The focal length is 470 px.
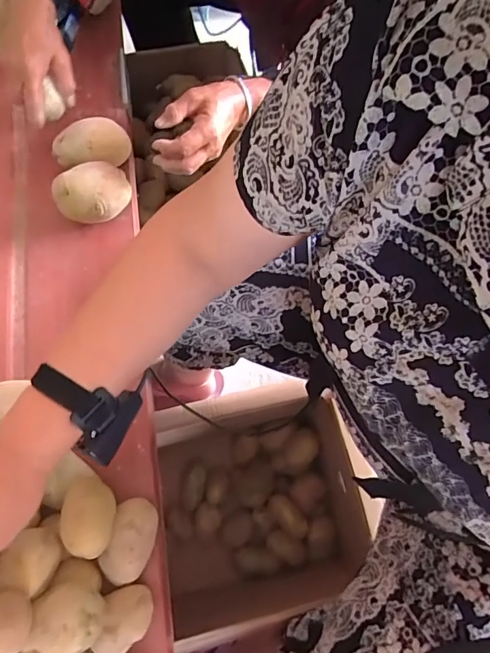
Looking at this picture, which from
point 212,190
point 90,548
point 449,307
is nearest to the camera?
point 449,307

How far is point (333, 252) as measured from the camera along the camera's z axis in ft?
1.035

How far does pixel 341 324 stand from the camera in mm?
333

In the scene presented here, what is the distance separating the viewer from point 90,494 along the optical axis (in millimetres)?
466

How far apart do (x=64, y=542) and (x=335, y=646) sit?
28.6 centimetres

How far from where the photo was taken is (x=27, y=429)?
355 mm

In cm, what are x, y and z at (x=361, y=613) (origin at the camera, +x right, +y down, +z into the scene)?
(11.8, 29.1, 47.2)

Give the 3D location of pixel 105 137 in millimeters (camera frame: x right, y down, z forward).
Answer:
(-182, -247, 610)

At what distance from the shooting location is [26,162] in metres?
0.637

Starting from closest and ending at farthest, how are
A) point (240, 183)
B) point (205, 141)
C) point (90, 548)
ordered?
point (240, 183) → point (90, 548) → point (205, 141)

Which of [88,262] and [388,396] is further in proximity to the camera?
[88,262]

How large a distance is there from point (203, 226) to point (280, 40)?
0.551 m

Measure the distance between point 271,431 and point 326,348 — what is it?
0.587 meters

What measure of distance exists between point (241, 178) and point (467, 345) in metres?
0.181

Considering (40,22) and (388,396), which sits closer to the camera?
(388,396)

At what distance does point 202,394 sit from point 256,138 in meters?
0.659

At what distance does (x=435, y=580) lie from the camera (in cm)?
45.3

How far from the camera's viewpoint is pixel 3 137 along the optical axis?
0.641 m

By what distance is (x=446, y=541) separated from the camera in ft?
1.542

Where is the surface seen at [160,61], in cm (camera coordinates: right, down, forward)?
(-16.3, -50.9, 89.7)

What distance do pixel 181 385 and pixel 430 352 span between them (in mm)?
636

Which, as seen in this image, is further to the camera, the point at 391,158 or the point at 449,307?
the point at 449,307

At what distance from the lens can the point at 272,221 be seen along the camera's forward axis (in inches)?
12.83
